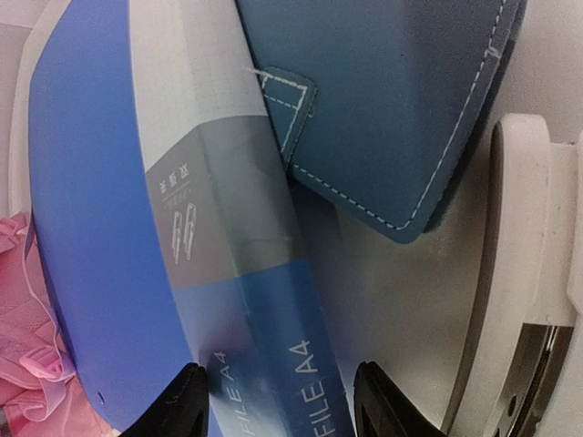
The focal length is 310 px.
| depth reading for the spot at pixel (144, 133) (cm) | 9.4 |
| depth reading for the spot at pixel (370, 365) (cm) | 8.3 |
| depth reading for the spot at pixel (366, 301) (cm) | 9.4 |
| depth reading for the spot at pixel (447, 140) (cm) | 6.2 |
| depth reading for the spot at pixel (439, 83) (cm) | 6.1 |
| depth reading for the spot at pixel (328, 277) (cm) | 9.9 |
| camera-to-spot at pixel (192, 73) distance (cm) | 7.8 |
| point-to-point distance the spot at pixel (192, 73)–the spot at pixel (370, 365) (cm) | 9.8 |
